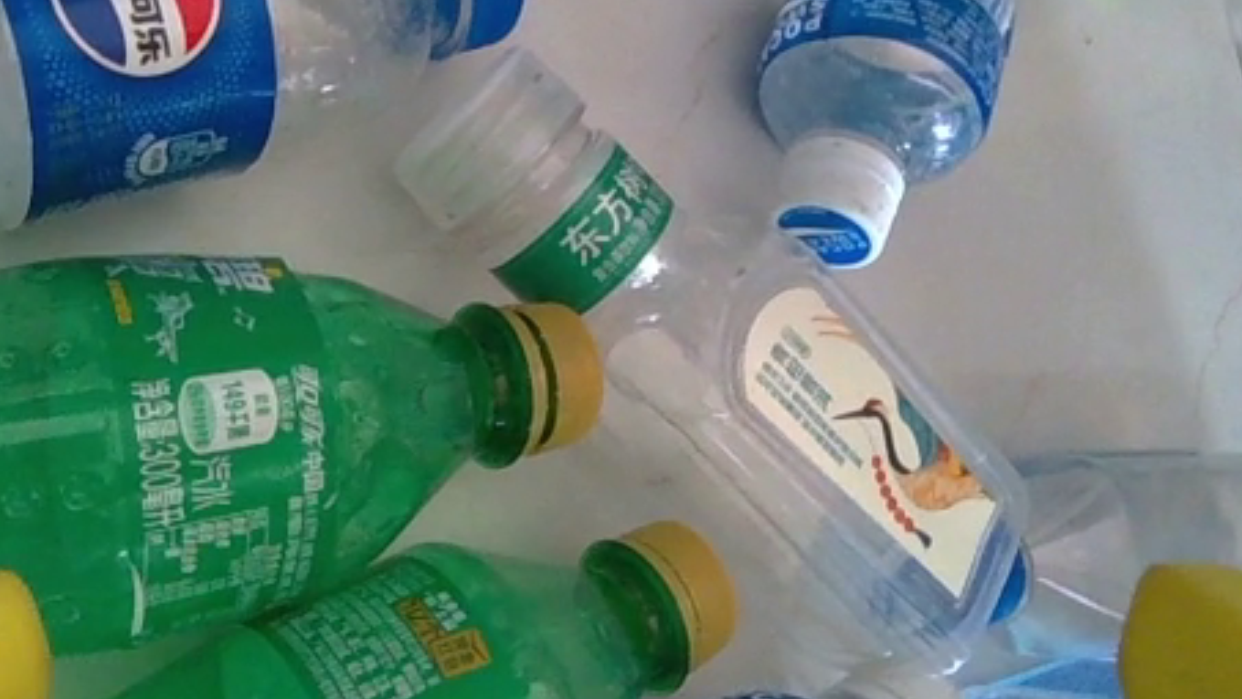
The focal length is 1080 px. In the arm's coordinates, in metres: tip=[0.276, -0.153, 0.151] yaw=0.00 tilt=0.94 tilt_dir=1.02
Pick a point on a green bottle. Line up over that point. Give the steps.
Green bottle: pixel (185, 442)
Going straight down, the gripper lands at: (245, 602)
Offset right in the image ≈ -0.014 m
Offset up in the image ≈ 0.022 m
Image right, in the arm's axes = (cos(yaw), sin(yaw)) = (cos(0.00), sin(0.00)) = (1.000, 0.000)
Image up, in the arm's axes = (-sin(yaw), cos(yaw)) = (0.000, 1.000)
Move = offset right · image right + offset up · image up = -0.014 · (1.000, 0.000) + 0.022 · (0.000, 1.000) = (-0.014, 0.022) m
Goal = tip + move = (0.276, -0.153) + (-0.014, 0.022) = (0.262, -0.131) m
Distance to move = √((-0.014)² + 0.022²) = 0.026 m
Already lined up (within 0.02 m)? 0.026 ≥ 0.02, so no
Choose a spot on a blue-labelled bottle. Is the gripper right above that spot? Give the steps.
Blue-labelled bottle: pixel (884, 53)
Going straight down, the gripper lands at: (245, 602)
Offset right in the image ≈ 0.150 m
Offset up in the image ≈ 0.128 m
Image right, in the arm's axes = (cos(yaw), sin(yaw)) = (cos(0.00), sin(0.00)) = (1.000, 0.000)
Image up, in the arm's axes = (-sin(yaw), cos(yaw)) = (0.000, 1.000)
Move = offset right · image right + offset up · image up = 0.150 · (1.000, 0.000) + 0.128 · (0.000, 1.000) = (0.150, 0.128) m
Goal = tip + move = (0.276, -0.153) + (0.150, 0.128) = (0.426, -0.025) m
Distance to move = √(0.150² + 0.128²) = 0.197 m
Lined up (within 0.02 m)? 0.197 ≥ 0.02, so no
